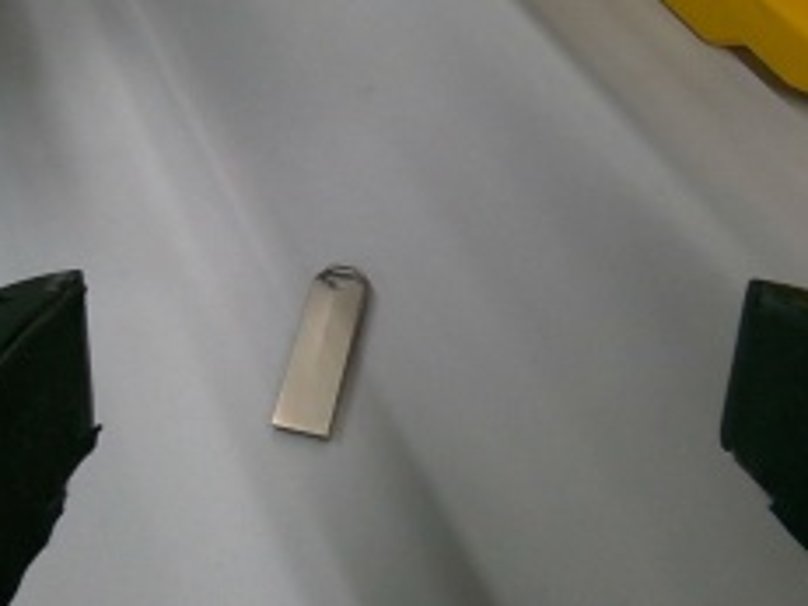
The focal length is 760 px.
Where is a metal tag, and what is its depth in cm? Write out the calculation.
Location: (323, 355)
Edge pixels: (299, 431), (346, 266)
Span in pixels = sqrt((346 - 299)^2 + (431 - 266)^2) = 172 px
Actual span: about 3.9 cm
Distance = focal length * actual span / span in pixels = 760 * 3.9 / 172 = 17.2 cm
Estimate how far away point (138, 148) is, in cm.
20.4
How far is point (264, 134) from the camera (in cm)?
20.0
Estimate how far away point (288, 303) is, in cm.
17.6
